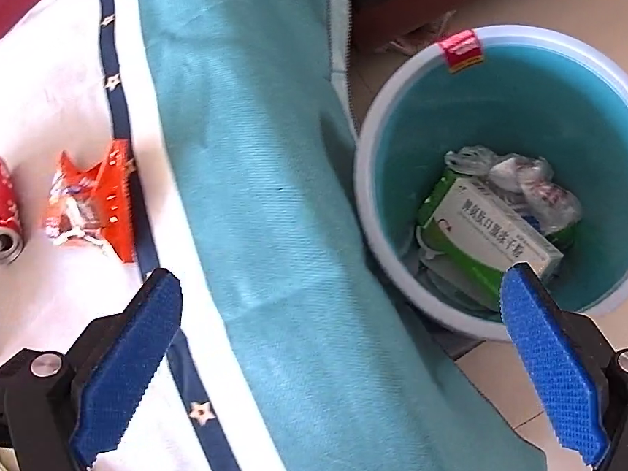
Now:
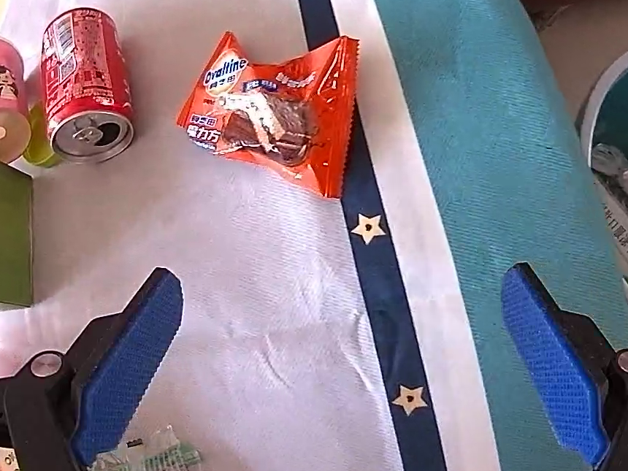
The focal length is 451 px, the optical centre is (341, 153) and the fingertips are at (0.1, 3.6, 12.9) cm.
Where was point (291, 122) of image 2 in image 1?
[87, 214]
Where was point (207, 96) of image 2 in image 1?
[51, 203]
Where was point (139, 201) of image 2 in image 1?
[32, 288]
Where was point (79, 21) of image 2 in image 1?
out of view
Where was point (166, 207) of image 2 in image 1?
[46, 288]
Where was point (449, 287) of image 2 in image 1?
[214, 319]
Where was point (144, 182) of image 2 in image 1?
[33, 273]
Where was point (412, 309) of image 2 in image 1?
[188, 339]
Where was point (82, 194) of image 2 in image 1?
[3, 289]
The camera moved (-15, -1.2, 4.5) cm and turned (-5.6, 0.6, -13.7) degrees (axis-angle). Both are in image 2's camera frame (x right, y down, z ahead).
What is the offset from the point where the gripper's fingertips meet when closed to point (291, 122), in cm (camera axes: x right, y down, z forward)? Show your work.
Same point in image 1: (87, 214)
Lens distortion: too large to triangulate
Estimated depth ≈ 21.8 cm
Right of the camera = (x - centre x) · depth / focal length = (291 - 341) · 21.8 / 451 = -2.4 cm
Down from the camera = (y - centre y) · depth / focal length = (122 - 153) · 21.8 / 451 = -1.5 cm
From the fingertips = (right, down, depth) - fingertips = (-2.4, -1.5, 21.8) - (0.1, 3.6, 12.9) = (-2.5, -5.1, 8.9) cm
Would closing now pinch that exact spot? no
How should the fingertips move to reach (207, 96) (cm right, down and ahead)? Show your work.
Same point in image 1: (51, 203)
Lens distortion: too large to triangulate
Estimated depth ≈ 24.4 cm
Right of the camera ≈ -7.5 cm
Down from the camera ≈ -3.2 cm
From the fingertips = (right, down, depth) - fingertips = (-7.5, -3.2, 24.4) - (0.1, 3.6, 12.9) = (-7.6, -6.8, 11.5) cm
Would closing now pinch that exact spot? no
